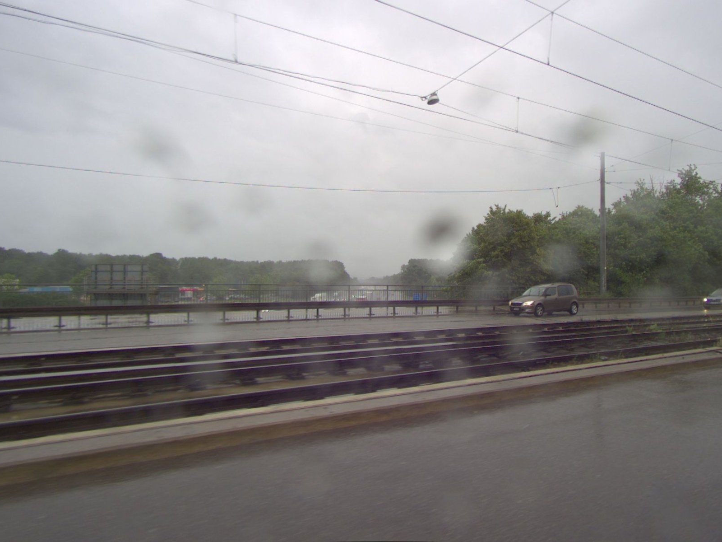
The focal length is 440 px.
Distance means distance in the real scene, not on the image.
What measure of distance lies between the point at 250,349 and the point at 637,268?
133ft

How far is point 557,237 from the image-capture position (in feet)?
126

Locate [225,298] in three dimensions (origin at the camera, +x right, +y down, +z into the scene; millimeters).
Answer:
(-6352, 1257, 21412)

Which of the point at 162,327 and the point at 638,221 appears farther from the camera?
the point at 638,221

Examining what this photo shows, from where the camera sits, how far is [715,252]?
151 ft

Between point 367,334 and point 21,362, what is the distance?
664cm

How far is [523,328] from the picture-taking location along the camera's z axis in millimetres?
11356

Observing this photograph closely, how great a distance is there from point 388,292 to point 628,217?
96.5 ft

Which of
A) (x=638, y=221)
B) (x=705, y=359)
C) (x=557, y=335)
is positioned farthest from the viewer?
(x=638, y=221)

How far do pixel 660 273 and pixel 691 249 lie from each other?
4.16m

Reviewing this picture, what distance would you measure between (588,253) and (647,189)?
27829mm

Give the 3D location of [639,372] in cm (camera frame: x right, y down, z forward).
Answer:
(444, 155, 680)

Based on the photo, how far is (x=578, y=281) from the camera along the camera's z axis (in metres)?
36.5

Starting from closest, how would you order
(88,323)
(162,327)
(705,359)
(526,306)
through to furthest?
(705,359) → (162,327) → (88,323) → (526,306)

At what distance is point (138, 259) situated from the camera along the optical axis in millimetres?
37492

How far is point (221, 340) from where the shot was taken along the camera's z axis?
941cm

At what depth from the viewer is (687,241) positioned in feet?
147

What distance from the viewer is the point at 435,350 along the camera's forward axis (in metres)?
8.13

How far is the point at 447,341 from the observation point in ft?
29.9

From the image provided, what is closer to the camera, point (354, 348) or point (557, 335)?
point (354, 348)

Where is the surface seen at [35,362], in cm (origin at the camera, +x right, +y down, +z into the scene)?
(-557, 150, 800)

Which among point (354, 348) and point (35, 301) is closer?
point (354, 348)

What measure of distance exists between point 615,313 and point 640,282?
2609 centimetres
